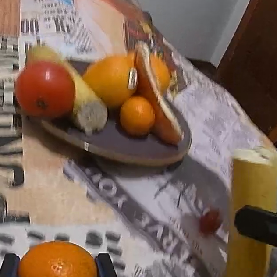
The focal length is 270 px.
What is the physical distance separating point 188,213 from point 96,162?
3.68 inches

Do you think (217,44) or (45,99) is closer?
(45,99)

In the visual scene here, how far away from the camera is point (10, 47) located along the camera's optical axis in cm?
34.4

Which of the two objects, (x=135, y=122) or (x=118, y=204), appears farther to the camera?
(x=135, y=122)

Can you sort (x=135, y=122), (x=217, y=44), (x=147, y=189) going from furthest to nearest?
(x=217, y=44)
(x=135, y=122)
(x=147, y=189)

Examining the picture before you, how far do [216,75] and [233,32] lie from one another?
427 mm

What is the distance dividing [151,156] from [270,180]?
118 millimetres

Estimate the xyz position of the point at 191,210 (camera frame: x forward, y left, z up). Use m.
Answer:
(0.237, -0.050, -0.062)

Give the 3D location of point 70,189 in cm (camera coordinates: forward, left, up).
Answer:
(19.6, 5.1, -3.9)

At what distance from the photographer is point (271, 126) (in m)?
1.926

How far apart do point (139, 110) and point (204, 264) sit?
15.0 centimetres

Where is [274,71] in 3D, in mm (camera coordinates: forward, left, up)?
(1850, -1074, 550)

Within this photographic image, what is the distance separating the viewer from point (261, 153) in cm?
16.0

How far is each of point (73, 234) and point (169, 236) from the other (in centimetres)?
7.7

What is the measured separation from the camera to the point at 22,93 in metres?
0.191

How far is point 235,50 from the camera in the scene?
6.871 ft

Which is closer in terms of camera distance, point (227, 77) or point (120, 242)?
point (120, 242)

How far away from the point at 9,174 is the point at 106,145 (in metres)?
0.093

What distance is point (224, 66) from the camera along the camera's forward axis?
221.6cm

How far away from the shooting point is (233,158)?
0.162m

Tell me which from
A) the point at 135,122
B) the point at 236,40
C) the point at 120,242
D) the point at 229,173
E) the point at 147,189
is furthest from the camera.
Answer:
the point at 236,40

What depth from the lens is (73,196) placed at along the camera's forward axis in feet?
0.632

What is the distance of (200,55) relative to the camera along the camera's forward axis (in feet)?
7.326
